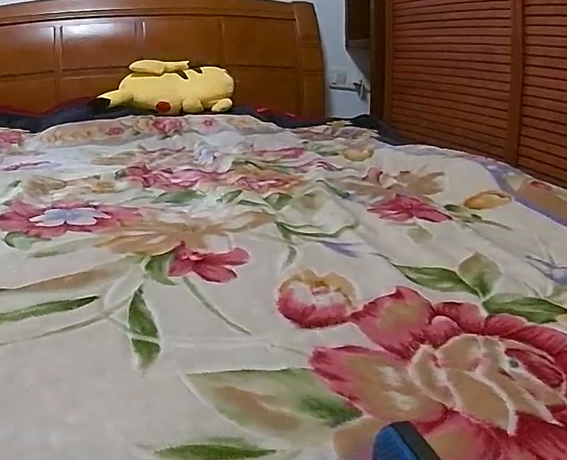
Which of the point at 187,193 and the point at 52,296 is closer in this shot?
the point at 52,296

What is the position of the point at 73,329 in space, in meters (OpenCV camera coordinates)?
(-0.166, 0.079, 0.380)

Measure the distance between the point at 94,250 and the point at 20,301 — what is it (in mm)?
149

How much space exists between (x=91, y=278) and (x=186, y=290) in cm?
9.8

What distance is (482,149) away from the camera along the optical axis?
1.321 m

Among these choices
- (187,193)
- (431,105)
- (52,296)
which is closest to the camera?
(52,296)

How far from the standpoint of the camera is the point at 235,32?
1.907m

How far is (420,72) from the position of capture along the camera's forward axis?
5.149 ft

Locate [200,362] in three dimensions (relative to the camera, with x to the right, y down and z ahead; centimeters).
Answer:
(-5.8, 9.5, 35.4)

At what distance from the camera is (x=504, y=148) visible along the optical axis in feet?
4.033

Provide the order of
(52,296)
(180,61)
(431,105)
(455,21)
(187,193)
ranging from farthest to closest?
(180,61), (431,105), (455,21), (187,193), (52,296)

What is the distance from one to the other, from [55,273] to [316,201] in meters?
0.433

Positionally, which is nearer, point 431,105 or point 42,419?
point 42,419

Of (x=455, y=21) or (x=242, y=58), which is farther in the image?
(x=242, y=58)

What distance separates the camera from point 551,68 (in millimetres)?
1034

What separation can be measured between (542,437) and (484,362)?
97 mm

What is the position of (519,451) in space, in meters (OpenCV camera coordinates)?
(0.154, 0.127, 0.273)

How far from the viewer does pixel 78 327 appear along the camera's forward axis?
384mm

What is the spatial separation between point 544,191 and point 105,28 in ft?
5.245

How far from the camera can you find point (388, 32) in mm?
1713

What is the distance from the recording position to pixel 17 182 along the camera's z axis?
83.9cm

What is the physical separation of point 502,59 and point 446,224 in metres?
0.728

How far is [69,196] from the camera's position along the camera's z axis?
792 mm
